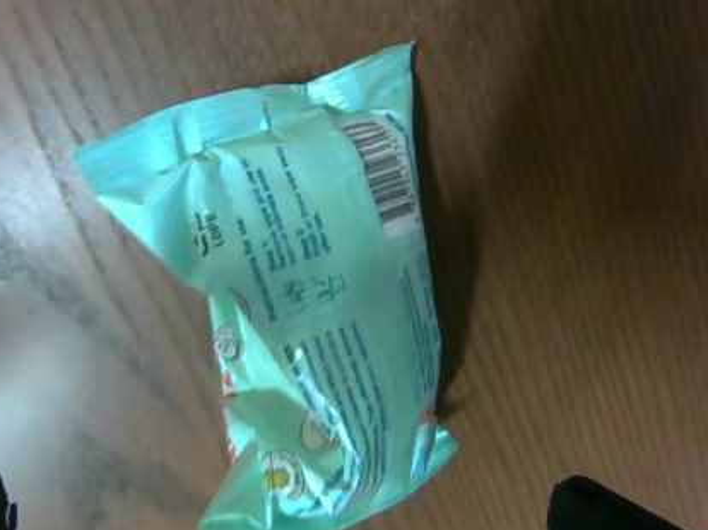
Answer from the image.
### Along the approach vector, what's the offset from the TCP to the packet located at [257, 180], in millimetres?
45 mm more.

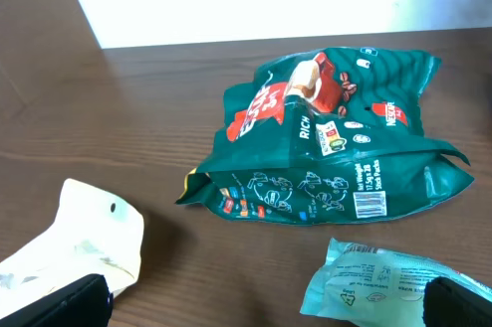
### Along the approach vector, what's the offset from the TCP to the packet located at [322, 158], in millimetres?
144 mm more.

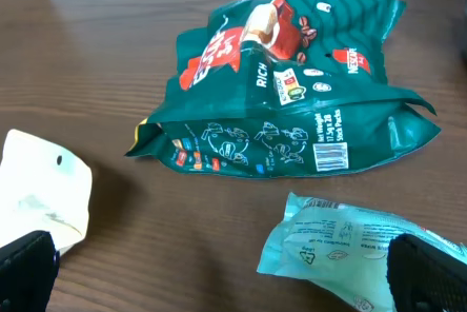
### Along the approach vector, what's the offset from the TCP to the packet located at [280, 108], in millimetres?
144 mm more.

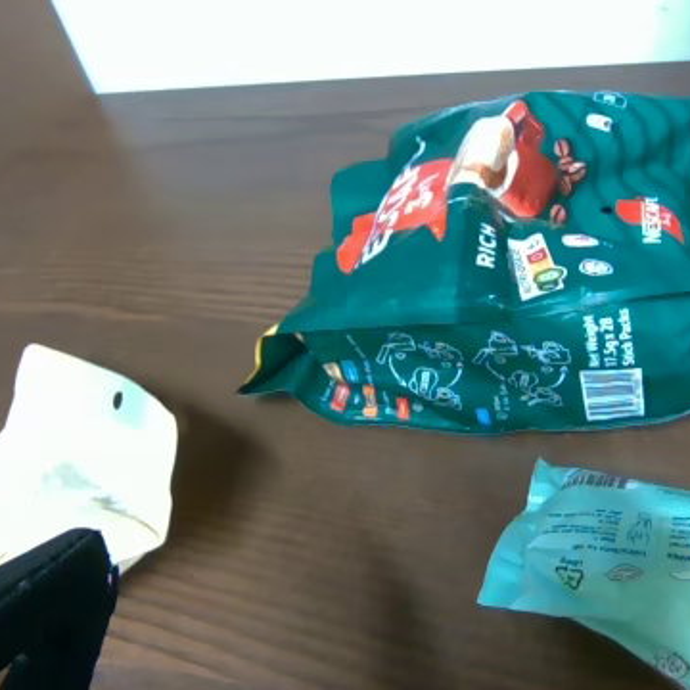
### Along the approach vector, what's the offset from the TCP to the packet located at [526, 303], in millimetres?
144 mm more.

